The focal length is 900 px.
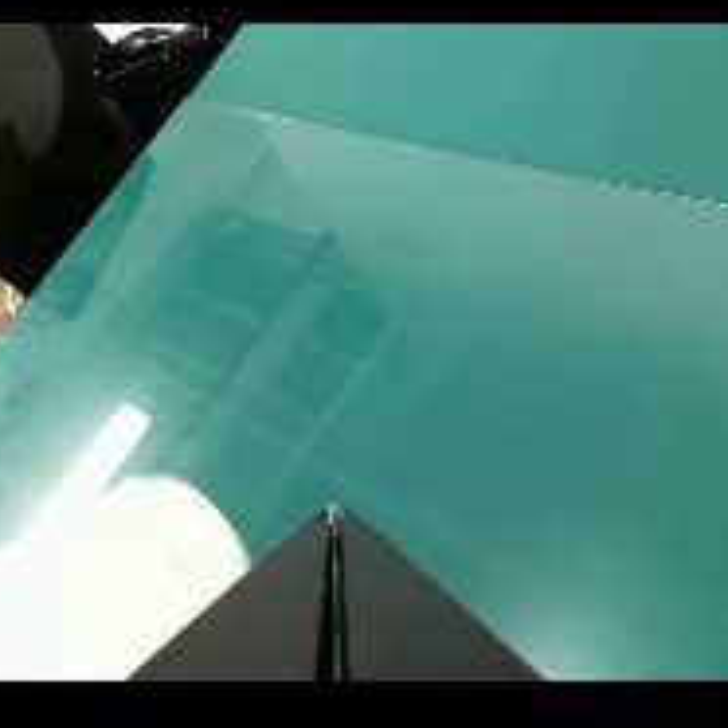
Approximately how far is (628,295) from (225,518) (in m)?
0.342

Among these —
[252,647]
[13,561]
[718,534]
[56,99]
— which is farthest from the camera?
[56,99]

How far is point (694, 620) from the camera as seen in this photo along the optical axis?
524mm

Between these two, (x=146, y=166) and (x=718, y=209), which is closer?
(x=718, y=209)

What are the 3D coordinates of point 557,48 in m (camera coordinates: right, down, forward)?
(0.169, -0.277, 0.823)

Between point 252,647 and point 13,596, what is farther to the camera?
point 13,596

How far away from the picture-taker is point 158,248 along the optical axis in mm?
910

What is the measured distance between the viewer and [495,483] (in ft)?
2.030

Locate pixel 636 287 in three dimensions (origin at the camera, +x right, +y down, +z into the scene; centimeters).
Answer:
(19.2, -5.4, 65.9)

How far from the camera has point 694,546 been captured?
1.792 ft

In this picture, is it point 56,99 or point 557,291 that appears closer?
point 557,291

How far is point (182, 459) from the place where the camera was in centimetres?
74.5

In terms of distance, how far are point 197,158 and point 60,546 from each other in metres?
0.444

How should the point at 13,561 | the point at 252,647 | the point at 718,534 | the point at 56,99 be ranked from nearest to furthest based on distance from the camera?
the point at 252,647 < the point at 718,534 < the point at 13,561 < the point at 56,99

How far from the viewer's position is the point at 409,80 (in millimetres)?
886

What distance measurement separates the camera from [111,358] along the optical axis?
85.1 cm

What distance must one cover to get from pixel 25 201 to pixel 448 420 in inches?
26.65

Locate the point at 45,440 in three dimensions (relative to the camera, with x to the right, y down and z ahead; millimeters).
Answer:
(-302, 72, 828)

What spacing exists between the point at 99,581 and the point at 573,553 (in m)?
0.378

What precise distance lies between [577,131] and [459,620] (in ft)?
2.282

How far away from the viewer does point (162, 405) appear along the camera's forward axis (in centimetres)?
78.9

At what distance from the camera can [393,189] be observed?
81.5 centimetres

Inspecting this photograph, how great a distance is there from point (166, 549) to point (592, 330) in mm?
365
